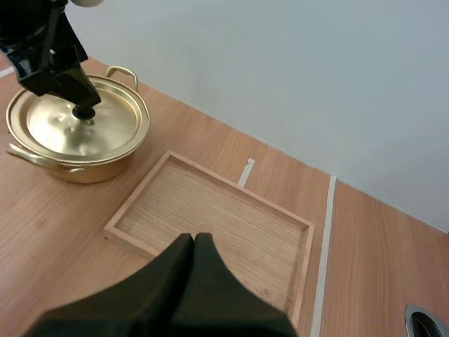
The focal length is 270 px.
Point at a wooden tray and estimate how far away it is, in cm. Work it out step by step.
Position in the image: (262, 240)
Opposite edges: (134, 191), (304, 277)
Span in the image = √((304 - 134)² + (277 - 191)²) = 191 px
Real span ≈ 25.7 cm
Distance from the camera = focal length · real span / span in the image = 270 · 25.7 / 191 = 36.3 cm
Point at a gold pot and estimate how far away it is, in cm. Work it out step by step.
Position in the image: (80, 151)
Opposite edges: (8, 149), (148, 113)
Span in the image = √((148 - 8)² + (149 - 113)²) = 145 px
Real span ≈ 17.1 cm
Distance from the camera = focal length · real span / span in the image = 270 · 17.1 / 145 = 31.8 cm
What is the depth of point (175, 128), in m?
0.497
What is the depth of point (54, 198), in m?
0.354
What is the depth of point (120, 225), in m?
0.349
